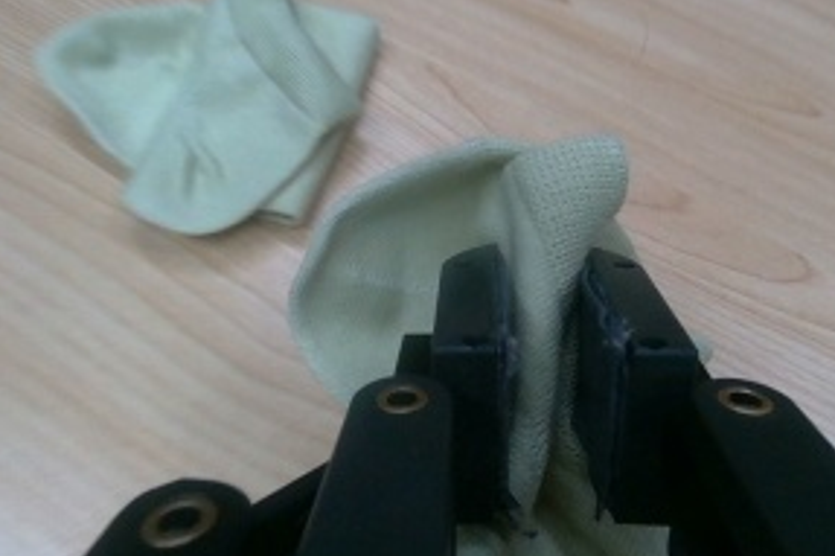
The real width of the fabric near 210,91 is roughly 9 centimeters.
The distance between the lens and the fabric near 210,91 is 19 centimeters.
